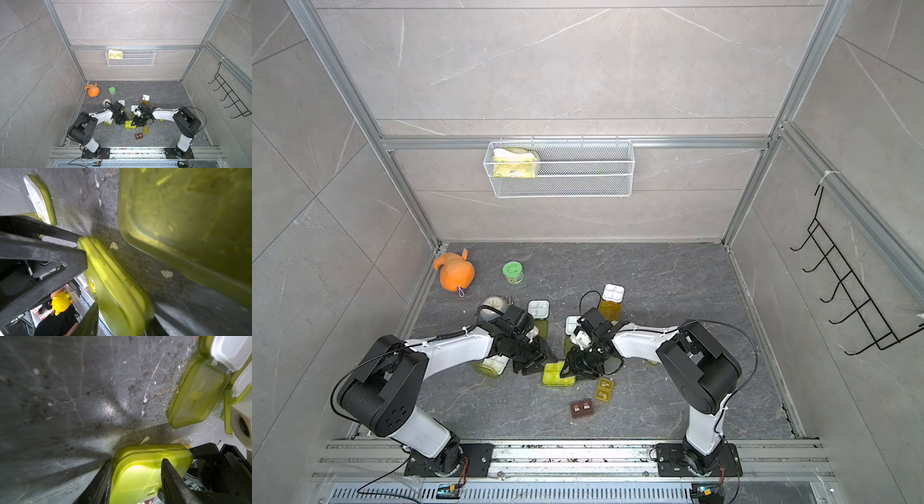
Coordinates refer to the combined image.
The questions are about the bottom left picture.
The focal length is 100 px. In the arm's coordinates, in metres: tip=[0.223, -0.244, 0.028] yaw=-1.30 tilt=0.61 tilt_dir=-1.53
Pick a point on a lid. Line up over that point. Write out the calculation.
Lid: at (141, 473)
Going straight down, the gripper lands at: (136, 466)
Offset right in the image ≈ 0.001 m
Offset up in the image ≈ -0.003 m
Image right, in the arm's axes = (cos(yaw), sin(yaw)) = (cos(-1.30), sin(-1.30)) = (0.267, -0.964)
Image up, in the arm's axes = (-sin(yaw), cos(yaw)) = (0.964, 0.267)
Move = offset right × image right + offset up × image up = 0.001 × (0.267, -0.964) + (-0.003) × (0.964, 0.267) = (-0.003, -0.002) m
Target = tip + move = (0.223, -0.244) + (-0.003, -0.002) = (0.220, -0.246) m
Length of the move = √((-0.003)² + (-0.002)²) = 0.004 m
Lined up to begin with (within 0.02 m)? 0.004 < 0.02, so yes
